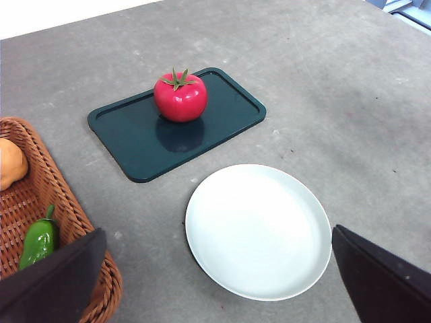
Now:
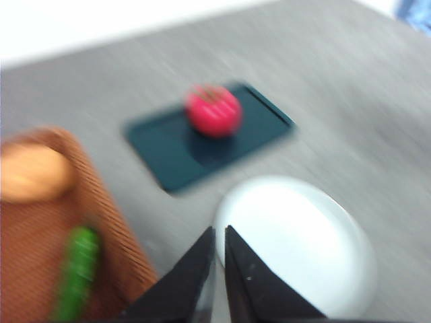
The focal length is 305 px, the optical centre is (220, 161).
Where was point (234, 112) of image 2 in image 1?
[202, 95]
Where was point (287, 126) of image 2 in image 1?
[258, 111]
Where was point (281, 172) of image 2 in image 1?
[253, 159]
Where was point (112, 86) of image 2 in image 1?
[75, 71]
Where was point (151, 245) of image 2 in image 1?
[118, 238]
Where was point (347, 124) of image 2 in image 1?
[319, 109]
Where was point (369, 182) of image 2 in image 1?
[339, 167]
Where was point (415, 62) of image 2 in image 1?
[385, 47]
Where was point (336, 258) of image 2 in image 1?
[306, 242]
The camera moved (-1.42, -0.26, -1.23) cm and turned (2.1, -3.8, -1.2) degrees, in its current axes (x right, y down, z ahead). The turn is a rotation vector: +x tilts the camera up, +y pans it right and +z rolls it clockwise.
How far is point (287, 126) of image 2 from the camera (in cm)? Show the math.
Match in image 1: (258, 111)
Lens distortion: small
With the camera's turn undone = (258, 111) rotated by (-2.1, 3.8, 1.2) degrees = (279, 123)
Disparity in x = 279 − 287 = -8 px, too small to triangulate
Depth ≈ 54.6 cm
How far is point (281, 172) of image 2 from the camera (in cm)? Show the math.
Match in image 1: (253, 159)
Lens distortion: small
With the camera's turn undone = (253, 159) rotated by (-2.1, 3.8, 1.2) degrees = (274, 171)
Disparity in x = 274 − 281 = -7 px, too small to triangulate
Depth ≈ 48.1 cm
